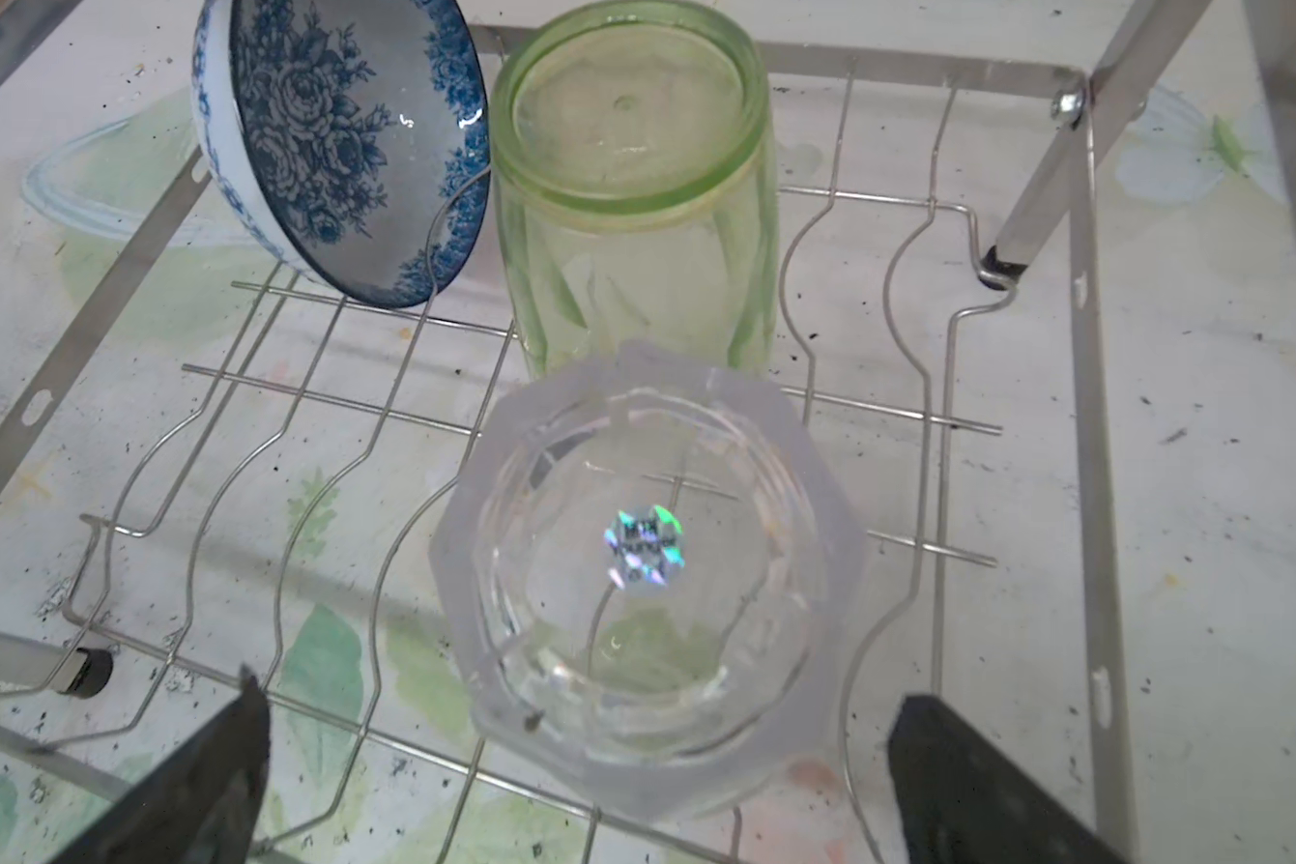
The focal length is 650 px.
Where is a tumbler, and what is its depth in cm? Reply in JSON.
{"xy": [637, 180], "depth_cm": 13.2}
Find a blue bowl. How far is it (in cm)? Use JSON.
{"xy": [334, 99], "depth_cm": 24.8}
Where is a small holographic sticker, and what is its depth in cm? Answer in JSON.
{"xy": [642, 547], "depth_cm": 10.3}
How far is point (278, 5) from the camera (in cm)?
21.5
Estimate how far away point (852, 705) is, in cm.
20.9
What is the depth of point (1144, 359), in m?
0.25
